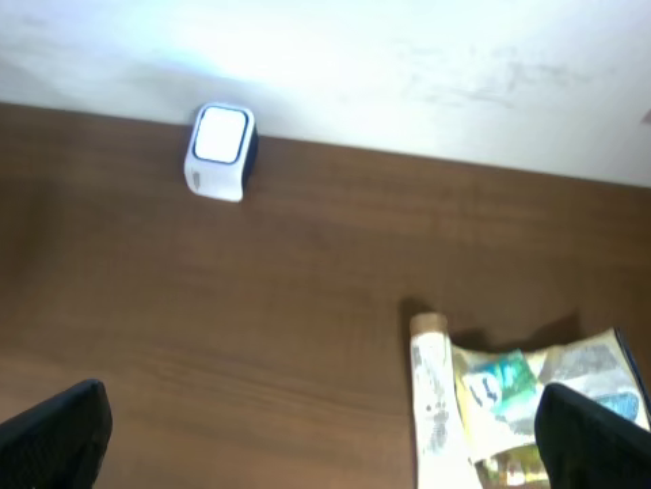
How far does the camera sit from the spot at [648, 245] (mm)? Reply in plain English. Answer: In this image, the depth of the spot at [648, 245] is roughly 661 mm.
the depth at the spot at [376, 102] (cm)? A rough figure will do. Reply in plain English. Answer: The distance between the lens and the spot at [376, 102] is 66 cm.
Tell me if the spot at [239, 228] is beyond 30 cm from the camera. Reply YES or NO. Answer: YES.
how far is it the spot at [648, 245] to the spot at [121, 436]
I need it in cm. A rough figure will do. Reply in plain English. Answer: Measured in 3D, the distance from the spot at [648, 245] to the spot at [121, 436] is 78 cm.
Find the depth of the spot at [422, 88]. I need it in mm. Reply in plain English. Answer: Relative to the camera, the spot at [422, 88] sits at a depth of 624 mm.
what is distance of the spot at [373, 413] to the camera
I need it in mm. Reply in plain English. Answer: Along the camera's viewing axis, the spot at [373, 413] is 539 mm out.
